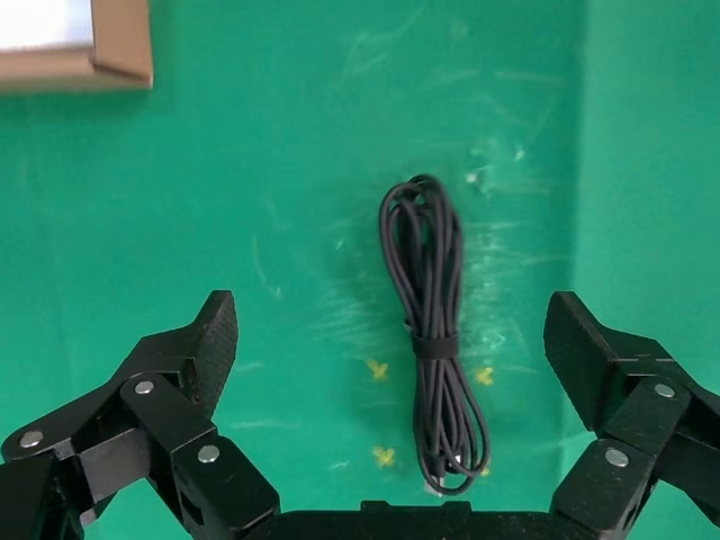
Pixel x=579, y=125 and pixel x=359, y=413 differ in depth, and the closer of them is pixel x=579, y=125.
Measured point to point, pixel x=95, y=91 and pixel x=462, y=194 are 0.233 m apart.
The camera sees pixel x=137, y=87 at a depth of 0.295 m.
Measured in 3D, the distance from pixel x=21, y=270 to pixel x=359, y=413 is 0.251 m.
